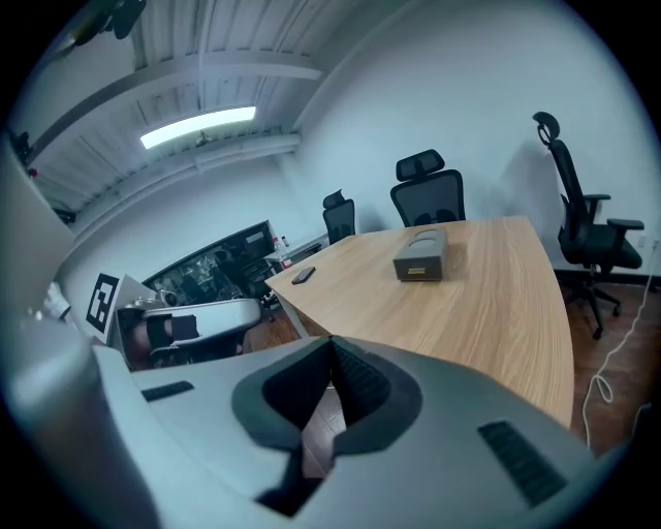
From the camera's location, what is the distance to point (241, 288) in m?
1.873

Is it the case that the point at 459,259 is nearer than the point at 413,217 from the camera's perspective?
Yes

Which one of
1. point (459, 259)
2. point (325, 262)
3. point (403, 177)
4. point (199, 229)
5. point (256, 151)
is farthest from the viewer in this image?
point (199, 229)

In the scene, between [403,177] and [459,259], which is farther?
[403,177]

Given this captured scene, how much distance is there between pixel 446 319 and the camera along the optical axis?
22.6 cm

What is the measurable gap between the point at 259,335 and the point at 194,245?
1979mm

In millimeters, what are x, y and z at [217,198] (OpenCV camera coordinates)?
(-2029, -1143, 2325)

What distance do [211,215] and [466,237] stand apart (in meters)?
3.287

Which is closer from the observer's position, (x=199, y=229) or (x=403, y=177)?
(x=403, y=177)

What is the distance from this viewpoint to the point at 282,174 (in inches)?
110.96

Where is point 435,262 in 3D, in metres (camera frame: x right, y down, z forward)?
(0.234, 0.001, 0.313)

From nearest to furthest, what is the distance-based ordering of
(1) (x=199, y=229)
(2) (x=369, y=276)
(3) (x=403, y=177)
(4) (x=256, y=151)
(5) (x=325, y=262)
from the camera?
1. (2) (x=369, y=276)
2. (5) (x=325, y=262)
3. (3) (x=403, y=177)
4. (4) (x=256, y=151)
5. (1) (x=199, y=229)

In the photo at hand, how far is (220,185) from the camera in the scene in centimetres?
231.5

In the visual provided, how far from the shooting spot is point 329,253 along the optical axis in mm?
1007

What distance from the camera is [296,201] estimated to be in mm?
3024

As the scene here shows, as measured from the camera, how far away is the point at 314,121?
184.1 centimetres

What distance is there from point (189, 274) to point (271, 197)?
2094mm

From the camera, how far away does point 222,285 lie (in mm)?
2585

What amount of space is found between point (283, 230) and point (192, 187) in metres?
1.901

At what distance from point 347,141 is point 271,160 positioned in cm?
178.6

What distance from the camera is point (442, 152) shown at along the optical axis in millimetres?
1035

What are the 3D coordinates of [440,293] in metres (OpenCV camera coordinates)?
(0.232, 0.066, 0.288)

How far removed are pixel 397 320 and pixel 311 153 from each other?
2.764 metres
